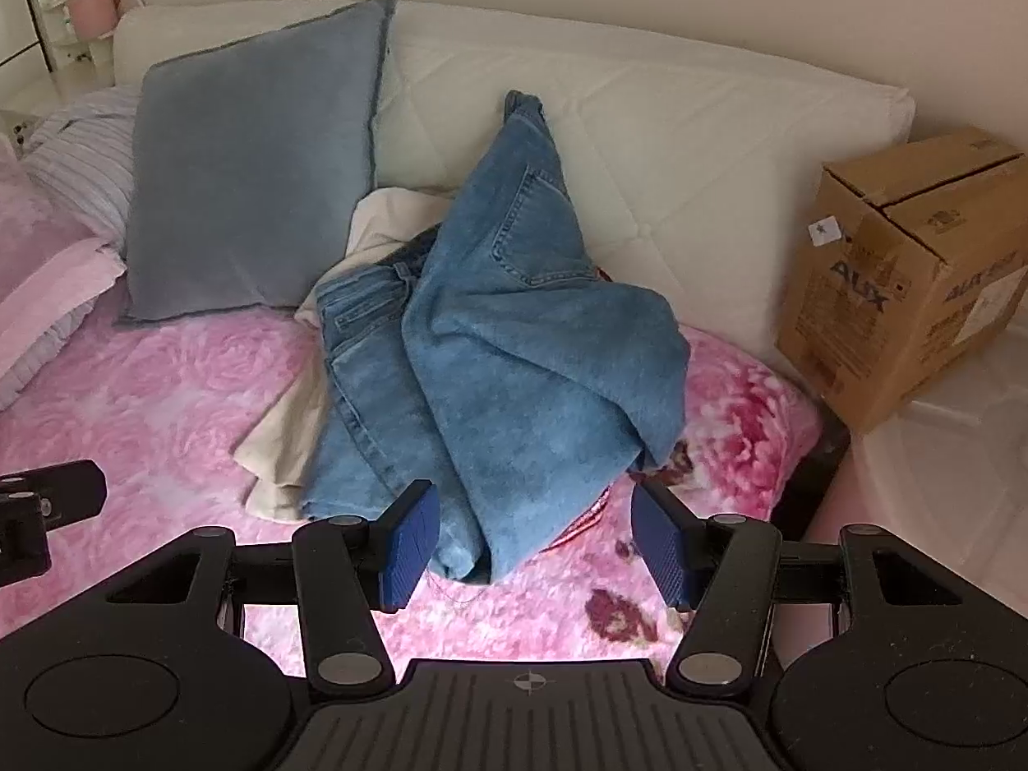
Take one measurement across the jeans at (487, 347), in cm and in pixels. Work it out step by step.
True size ≈ 32.8 cm
Edge pixels: (302, 479), (595, 271)
Size in the image = √((595 - 302)² + (479 - 271)²) = 359 px
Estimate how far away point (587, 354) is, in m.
0.466
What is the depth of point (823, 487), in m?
0.787
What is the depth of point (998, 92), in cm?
50.8
